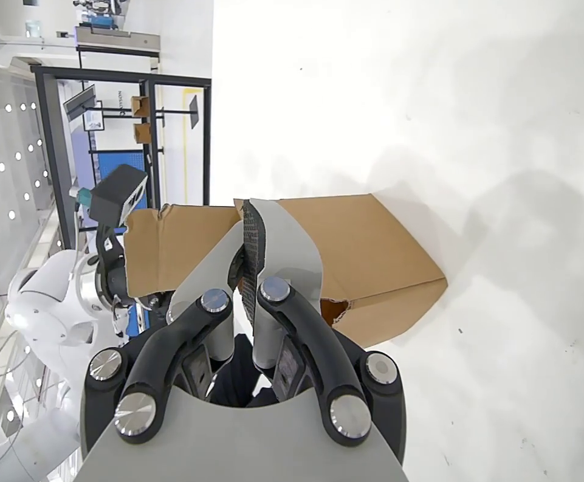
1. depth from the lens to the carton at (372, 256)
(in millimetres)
Maybe 172 millimetres.
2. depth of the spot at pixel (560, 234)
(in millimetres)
Maybe 141 millimetres.
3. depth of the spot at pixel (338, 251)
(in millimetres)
Maybe 163 millimetres.
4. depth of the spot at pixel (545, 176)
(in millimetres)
Maybe 142 millimetres.
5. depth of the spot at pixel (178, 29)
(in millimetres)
Maybe 2696 millimetres.
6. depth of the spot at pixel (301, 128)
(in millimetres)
Maybe 298 millimetres.
